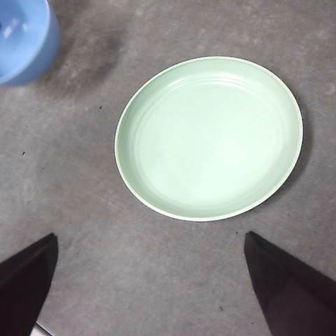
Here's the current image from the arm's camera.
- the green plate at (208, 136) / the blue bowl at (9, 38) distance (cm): 32
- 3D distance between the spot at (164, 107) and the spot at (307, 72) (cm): 17
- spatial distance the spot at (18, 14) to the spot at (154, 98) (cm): 24
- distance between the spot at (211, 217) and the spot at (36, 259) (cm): 22
